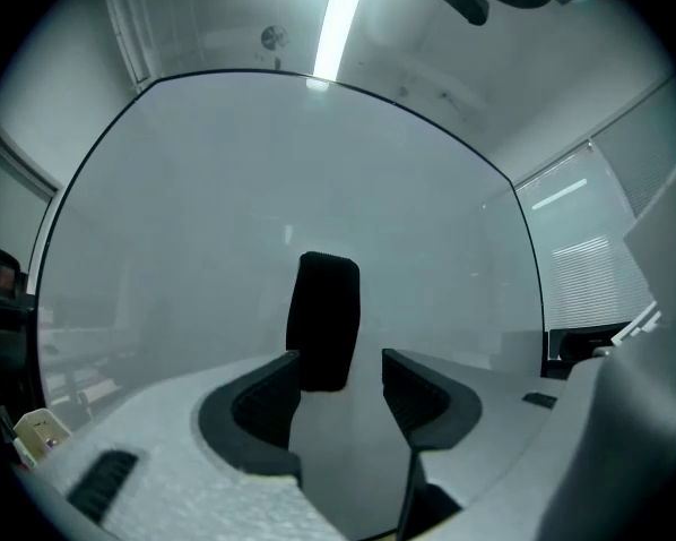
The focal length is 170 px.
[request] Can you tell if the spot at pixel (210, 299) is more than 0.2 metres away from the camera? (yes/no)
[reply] No.
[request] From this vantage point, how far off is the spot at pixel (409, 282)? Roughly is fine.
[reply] Looks like 0.18 metres.
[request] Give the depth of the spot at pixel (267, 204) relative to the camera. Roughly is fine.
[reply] It's about 0.16 metres away.
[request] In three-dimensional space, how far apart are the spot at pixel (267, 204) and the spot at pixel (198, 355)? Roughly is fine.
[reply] Just about 0.16 metres.
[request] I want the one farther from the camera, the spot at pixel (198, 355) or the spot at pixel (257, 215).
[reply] The spot at pixel (257, 215) sits farther back.
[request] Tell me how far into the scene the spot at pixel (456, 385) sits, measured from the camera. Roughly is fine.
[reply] That's 0.05 metres.
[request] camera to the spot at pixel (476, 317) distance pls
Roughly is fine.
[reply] 0.21 metres.
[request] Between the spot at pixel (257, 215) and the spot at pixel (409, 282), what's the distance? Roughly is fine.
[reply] Estimated: 0.18 metres.
